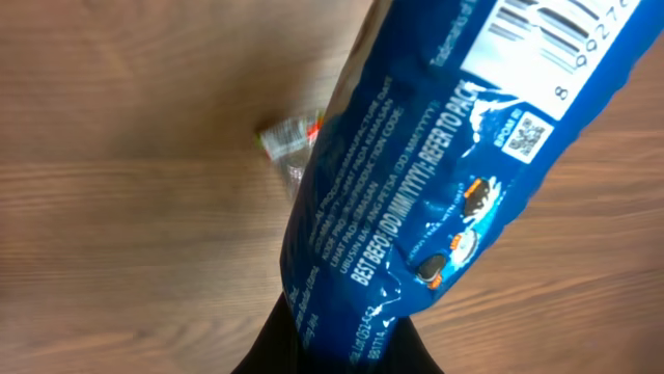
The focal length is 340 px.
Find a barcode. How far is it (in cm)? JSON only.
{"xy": [529, 136], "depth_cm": 5.2}
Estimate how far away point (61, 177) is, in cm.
26.8
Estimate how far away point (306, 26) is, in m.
0.265
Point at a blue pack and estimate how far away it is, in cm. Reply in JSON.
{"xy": [480, 78], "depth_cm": 4.9}
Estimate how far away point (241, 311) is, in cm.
32.6
